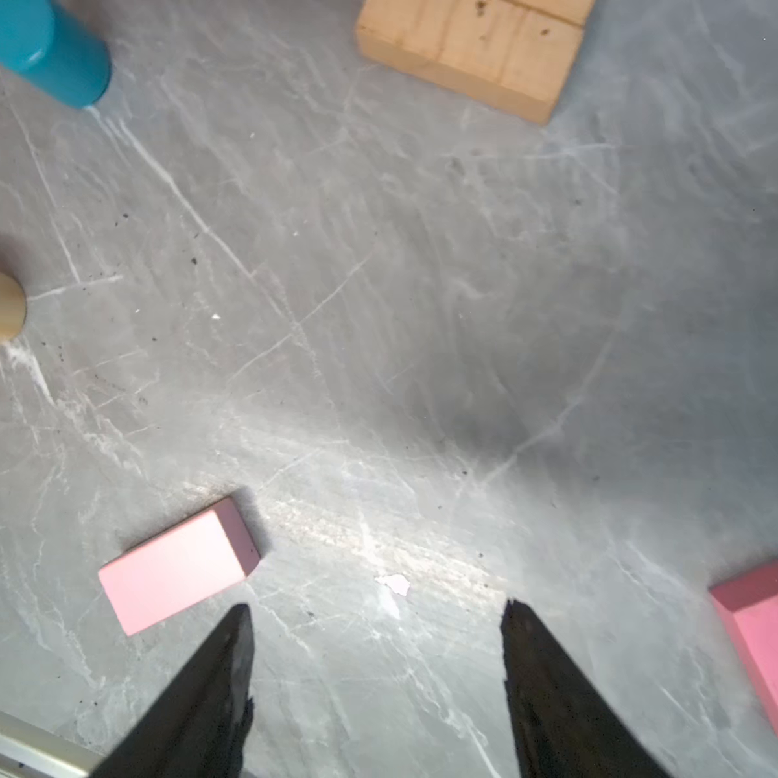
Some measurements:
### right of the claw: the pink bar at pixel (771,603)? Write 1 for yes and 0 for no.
1

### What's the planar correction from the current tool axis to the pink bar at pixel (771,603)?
Shift 13.6 centimeters to the right and 4.4 centimeters down.

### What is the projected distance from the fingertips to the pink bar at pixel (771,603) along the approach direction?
Around 3.7 centimeters to go.

